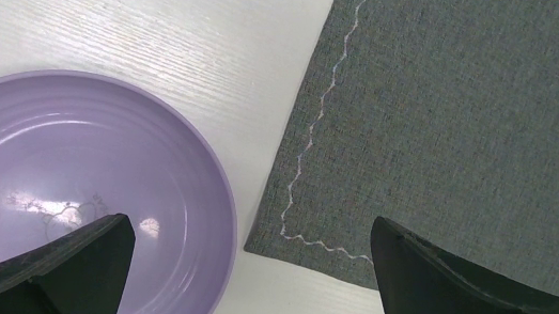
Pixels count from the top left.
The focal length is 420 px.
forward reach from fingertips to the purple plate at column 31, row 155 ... 0.085 meters.
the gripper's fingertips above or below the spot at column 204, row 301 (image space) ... Above.
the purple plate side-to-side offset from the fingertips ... Left: 0.137 meters.
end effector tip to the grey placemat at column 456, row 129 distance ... 0.258 meters.
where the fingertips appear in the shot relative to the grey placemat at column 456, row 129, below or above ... Below.
